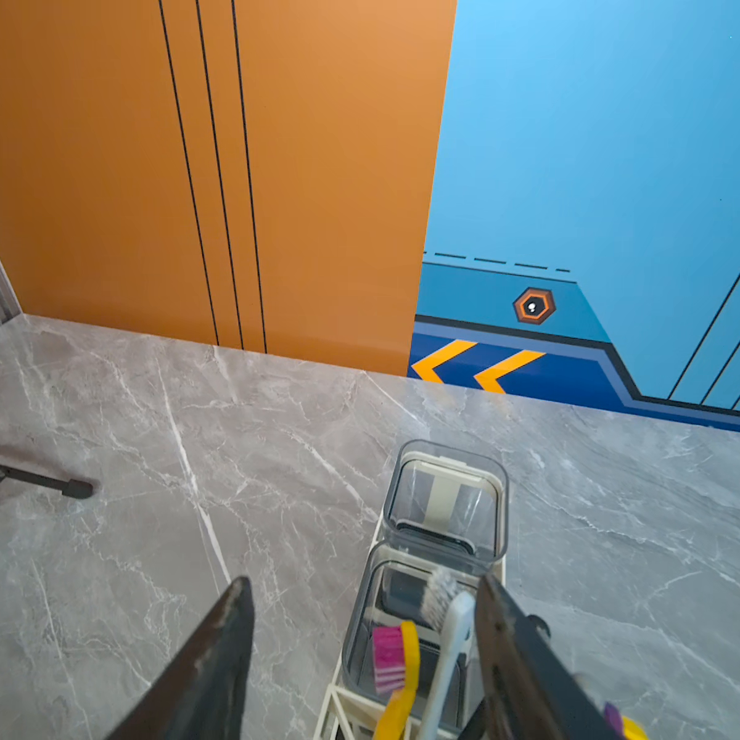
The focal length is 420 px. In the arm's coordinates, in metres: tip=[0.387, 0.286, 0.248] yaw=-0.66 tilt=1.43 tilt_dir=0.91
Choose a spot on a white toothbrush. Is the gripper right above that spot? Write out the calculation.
White toothbrush: pixel (448, 634)
Where the gripper would land: below the picture
Error right in the picture ≈ 0.028 m
Error up in the picture ≈ 0.014 m
Picture right, in the arm's axes = (cos(yaw), sin(yaw)) = (cos(-0.66), sin(-0.66)) = (0.790, -0.613)
Picture up, in the arm's axes = (-sin(yaw), cos(yaw)) = (0.613, 0.790)
Move = error right * picture right + error up * picture up = 0.028 * (0.790, -0.613) + 0.014 * (0.613, 0.790) = (0.031, -0.006) m
Goal = tip + move = (0.387, 0.286) + (0.031, -0.006) = (0.418, 0.280) m
Distance to move = sqrt(0.031^2 + (-0.006)^2) = 0.032 m
Lined up (within 0.02 m)? 0.032 >= 0.02, so no
